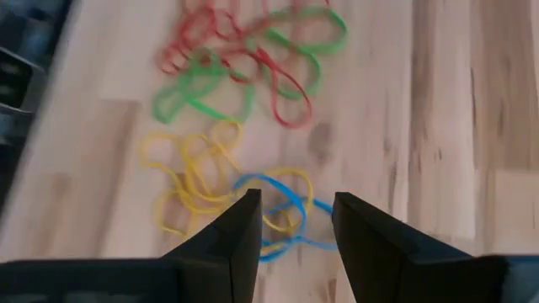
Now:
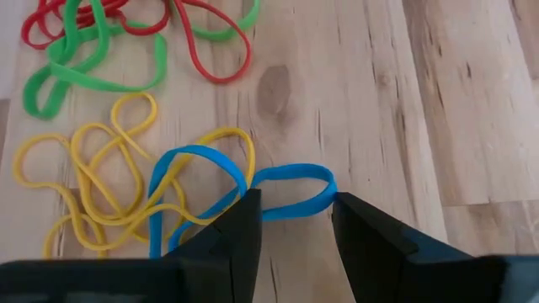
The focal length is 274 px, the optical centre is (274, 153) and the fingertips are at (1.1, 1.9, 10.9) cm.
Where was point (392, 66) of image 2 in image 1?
[395, 141]
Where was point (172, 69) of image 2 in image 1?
[255, 109]
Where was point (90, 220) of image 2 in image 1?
[190, 195]
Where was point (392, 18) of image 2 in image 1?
[402, 110]
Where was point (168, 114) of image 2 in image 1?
[249, 139]
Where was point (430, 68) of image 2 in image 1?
[418, 147]
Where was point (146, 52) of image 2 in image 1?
[240, 94]
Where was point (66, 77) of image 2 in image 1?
[182, 97]
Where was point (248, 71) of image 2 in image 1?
[307, 122]
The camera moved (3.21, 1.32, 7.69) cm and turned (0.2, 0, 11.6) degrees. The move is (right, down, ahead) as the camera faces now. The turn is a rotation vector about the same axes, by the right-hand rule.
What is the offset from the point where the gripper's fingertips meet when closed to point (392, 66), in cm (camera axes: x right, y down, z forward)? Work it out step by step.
Match in image 1: (395, 141)
Lens distortion: small
Corrected for the turn = (395, 141) rotated by (-0.2, 0, -11.6) degrees = (390, 118)
Shift in y = 118 - 66 = 52 px
Pixels from centre = 118 - 153 = -35 px
Depth = (focal length * move down - pixels from centre * move ahead) / shift = (274 * 1.32 - (-35) * 7.69) / 52 = (361.68 - (-269.15)) / 52 = 630.83 / 52 = 12.1 cm
Right of the camera = (x - centre x) * depth / focal length = (392 - 274) * 12.1 / 274 = 5.2 cm
Down from the camera = (y - centre y) * depth / focal length = (66 - 153) * 12.1 / 274 = -3.8 cm
From the fingertips = (right, down, depth) - fingertips = (5.2, -3.8, 12.1) - (1.1, 1.9, 10.9) = (4.1, -5.7, 1.2) cm
Would the fingertips close on that exact spot? no
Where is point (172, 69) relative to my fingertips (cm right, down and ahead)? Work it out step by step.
Match in image 1: (255, 109)
Lens distortion: small
Corrected for the turn = (255, 109) rotated by (-0.2, 0, -11.6) degrees = (247, 115)
Shift in x = 247 - 172 = 75 px
Pixels from centre = 247 - 274 = -27 px
Depth = (focal length * move right - pixels from centre * move ahead) / shift = (274 * 3.21 - (-27) * 7.69) / 75 = (879.54 - (-207.63)) / 75 = 1087.17 / 75 = 14.5 cm
Right of the camera = (x - centre x) * depth / focal length = (172 - 274) * 14.5 / 274 = -5.4 cm
Down from the camera = (y - centre y) * depth / focal length = (69 - 153) * 14.5 / 274 = -4.4 cm
From the fingertips = (right, down, depth) - fingertips = (-5.4, -4.4, 14.5) - (1.1, 1.9, 10.9) = (-6.5, -6.3, 3.6) cm
Would the fingertips close on that exact spot? no
